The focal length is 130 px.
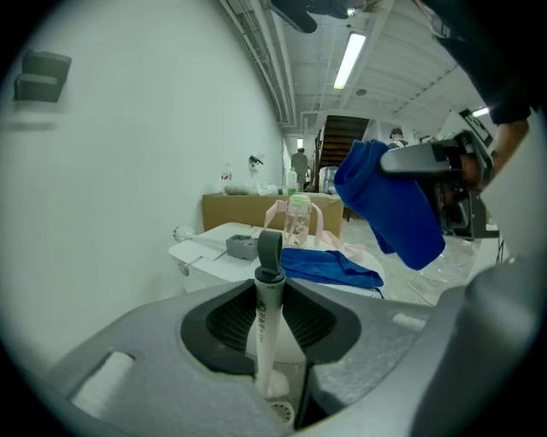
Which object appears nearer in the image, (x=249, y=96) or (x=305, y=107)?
(x=249, y=96)

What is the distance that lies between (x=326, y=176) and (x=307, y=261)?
164.66 inches

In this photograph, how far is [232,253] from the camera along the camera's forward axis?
371 millimetres

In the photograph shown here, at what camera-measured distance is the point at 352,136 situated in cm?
324.4

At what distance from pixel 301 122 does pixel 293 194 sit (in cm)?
355.6

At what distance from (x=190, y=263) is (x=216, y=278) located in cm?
10.0

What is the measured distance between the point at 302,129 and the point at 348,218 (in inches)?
119.18

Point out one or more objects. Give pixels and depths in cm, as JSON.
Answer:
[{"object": "bottle", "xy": [297, 224], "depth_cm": 39.2}]

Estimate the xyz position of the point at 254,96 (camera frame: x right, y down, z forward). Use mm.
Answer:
(-222, -1726, 1457)

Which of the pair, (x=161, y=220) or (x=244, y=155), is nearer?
(x=161, y=220)

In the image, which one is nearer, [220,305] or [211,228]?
[220,305]

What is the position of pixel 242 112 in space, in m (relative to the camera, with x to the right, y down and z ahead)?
(-0.304, -1.153, 1.196)

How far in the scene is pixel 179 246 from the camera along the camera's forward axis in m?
0.397

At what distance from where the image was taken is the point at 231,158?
42.76 inches

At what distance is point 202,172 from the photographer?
76.1cm

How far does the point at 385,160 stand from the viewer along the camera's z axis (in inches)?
3.91

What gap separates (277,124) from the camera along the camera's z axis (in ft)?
10.071

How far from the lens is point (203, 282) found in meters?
0.315
